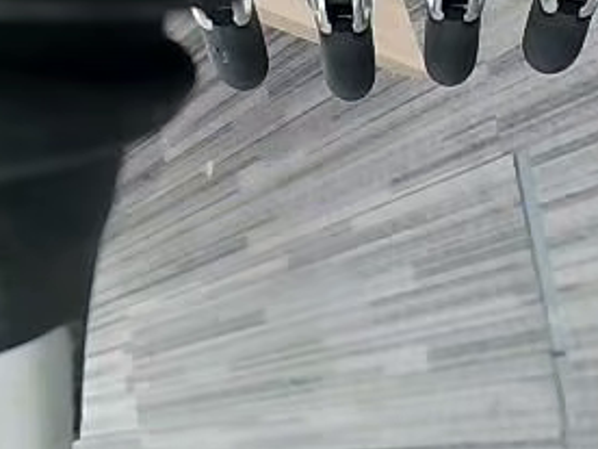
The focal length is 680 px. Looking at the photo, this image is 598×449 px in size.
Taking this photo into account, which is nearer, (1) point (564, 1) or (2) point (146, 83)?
(2) point (146, 83)

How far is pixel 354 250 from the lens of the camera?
3.102 feet

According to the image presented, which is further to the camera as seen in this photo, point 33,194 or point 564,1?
point 564,1

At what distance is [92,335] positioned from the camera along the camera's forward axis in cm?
155.4

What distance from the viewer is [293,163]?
1.051 metres

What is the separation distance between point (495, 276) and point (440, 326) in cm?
9.9

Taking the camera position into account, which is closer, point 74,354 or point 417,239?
point 74,354

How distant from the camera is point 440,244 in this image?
32.79 inches

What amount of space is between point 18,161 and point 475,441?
2.651 feet

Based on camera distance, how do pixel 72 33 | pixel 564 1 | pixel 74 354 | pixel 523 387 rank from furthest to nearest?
pixel 523 387
pixel 564 1
pixel 74 354
pixel 72 33

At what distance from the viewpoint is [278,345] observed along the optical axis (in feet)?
3.489

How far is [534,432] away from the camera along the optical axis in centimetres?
73.2

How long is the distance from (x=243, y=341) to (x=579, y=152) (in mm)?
630

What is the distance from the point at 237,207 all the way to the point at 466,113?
1.542 ft

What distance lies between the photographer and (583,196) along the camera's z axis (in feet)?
2.294

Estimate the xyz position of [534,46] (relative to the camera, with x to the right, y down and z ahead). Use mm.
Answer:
(66, -50, 194)

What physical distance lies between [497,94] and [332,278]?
347 millimetres

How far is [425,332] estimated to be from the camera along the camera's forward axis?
2.776 ft

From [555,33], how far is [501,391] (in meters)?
0.647

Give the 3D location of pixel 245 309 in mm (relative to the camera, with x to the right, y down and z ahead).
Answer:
(-87, 138, 1129)

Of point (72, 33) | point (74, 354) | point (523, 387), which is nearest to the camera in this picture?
point (72, 33)

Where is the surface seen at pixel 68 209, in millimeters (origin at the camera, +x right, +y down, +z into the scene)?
(-21, -1, 63)

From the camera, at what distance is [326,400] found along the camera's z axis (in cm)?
97.8
